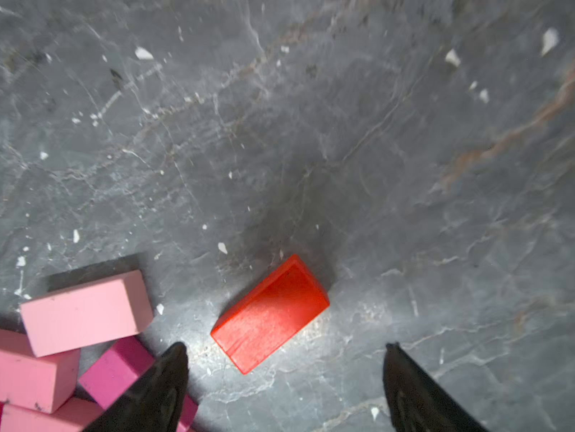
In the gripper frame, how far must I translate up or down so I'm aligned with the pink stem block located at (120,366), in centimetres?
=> The TCP, moving up or down in the end effector's frame to center on the pink stem block located at (120,366), needs to go 3.8 cm down.
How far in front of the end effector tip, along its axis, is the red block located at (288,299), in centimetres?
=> The along-axis distance from the fingertips to the red block located at (288,299) works out to 2.8 cm.
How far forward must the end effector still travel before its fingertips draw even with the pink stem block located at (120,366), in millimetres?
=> Depth-wise, along the approach, the pink stem block located at (120,366) lies in front of the fingers by 20 mm.
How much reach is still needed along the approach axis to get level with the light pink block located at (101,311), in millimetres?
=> Moving straight along its axis, the tool tip reaches the level of the light pink block located at (101,311) after 30 mm.
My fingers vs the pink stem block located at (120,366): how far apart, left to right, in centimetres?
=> With respect to the gripper tips, the lateral displacement of the pink stem block located at (120,366) is 9.1 cm to the left.
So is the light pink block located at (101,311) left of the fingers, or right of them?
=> The light pink block located at (101,311) lies to the gripper's left.
